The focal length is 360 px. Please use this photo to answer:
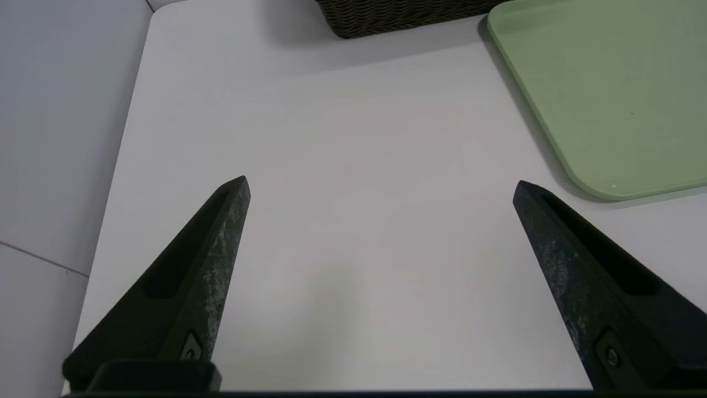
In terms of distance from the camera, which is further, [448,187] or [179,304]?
[448,187]

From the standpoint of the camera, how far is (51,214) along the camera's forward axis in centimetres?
30.5

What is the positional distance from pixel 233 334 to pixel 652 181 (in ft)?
1.186

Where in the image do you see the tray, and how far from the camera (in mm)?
(602, 99), 338 mm

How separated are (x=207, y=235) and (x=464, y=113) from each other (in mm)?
315

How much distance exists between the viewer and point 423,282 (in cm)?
27.6

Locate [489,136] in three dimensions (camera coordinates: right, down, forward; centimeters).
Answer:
(12.9, -6.1, 33.6)

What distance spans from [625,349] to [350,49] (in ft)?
1.345

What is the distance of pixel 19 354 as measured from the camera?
0.261 metres

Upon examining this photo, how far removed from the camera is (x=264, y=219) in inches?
12.60

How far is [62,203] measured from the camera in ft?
1.046

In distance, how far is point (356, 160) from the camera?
34.0 centimetres

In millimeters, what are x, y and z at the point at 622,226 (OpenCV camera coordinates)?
(214, 20, 280)

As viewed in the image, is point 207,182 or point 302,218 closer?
point 302,218

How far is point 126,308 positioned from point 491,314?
0.808ft

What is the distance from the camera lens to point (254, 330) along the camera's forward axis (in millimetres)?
273

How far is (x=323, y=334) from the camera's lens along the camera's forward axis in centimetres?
26.6

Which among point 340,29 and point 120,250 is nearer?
point 120,250
